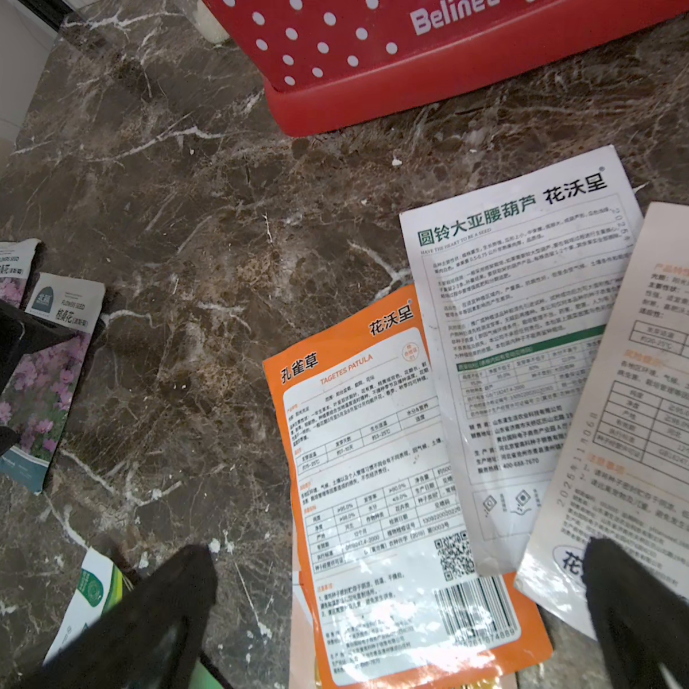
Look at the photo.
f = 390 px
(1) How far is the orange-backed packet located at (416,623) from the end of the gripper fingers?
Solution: 4.0 inches
